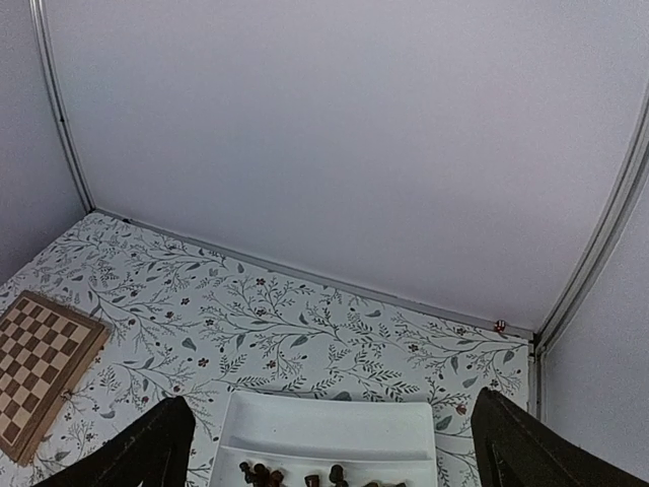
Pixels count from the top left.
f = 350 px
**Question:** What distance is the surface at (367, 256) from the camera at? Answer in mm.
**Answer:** Maybe 592 millimeters.

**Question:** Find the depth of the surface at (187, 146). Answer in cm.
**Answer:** Approximately 60.5 centimeters.

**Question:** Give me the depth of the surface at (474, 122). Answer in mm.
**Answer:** About 400 millimeters.

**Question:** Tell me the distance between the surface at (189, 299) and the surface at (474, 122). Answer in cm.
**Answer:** roughly 54.4 centimeters

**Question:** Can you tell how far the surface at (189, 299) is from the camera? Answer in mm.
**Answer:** About 590 millimeters.

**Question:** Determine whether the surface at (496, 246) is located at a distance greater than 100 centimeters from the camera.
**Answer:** no

